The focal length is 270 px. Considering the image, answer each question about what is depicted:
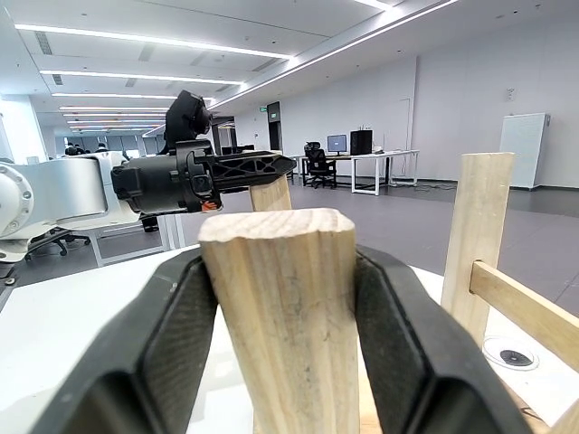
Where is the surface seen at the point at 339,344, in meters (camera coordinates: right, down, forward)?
(0.017, 0.036, 0.089)

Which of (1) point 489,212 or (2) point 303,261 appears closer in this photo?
(2) point 303,261

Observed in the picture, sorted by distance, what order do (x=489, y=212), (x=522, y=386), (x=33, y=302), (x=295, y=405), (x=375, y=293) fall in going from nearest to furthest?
(x=375, y=293)
(x=295, y=405)
(x=489, y=212)
(x=522, y=386)
(x=33, y=302)

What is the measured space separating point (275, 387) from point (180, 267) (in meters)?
0.05

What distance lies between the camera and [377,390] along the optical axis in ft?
0.23

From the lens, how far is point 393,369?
0.06 metres

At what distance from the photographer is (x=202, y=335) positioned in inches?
3.09

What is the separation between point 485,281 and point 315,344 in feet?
0.61

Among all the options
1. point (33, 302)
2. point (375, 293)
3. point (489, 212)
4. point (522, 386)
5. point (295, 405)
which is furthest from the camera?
point (33, 302)

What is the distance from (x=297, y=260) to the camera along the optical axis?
7.7 centimetres

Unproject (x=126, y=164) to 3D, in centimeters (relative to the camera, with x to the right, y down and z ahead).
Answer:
(-13.3, -5.6, 22.6)

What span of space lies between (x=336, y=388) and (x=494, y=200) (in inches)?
7.12

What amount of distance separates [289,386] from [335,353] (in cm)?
2.0

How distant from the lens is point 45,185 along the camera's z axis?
0.710ft

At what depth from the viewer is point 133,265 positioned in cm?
63.8

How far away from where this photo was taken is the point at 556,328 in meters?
0.16

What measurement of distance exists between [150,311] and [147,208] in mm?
197

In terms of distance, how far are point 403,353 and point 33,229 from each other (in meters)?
0.29

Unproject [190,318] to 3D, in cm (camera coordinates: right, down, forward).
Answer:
(-2.5, 2.2, 7.1)

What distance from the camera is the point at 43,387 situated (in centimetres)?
30.7

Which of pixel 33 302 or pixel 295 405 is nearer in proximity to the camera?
pixel 295 405

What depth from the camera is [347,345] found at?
0.295 feet

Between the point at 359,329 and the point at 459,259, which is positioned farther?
the point at 459,259
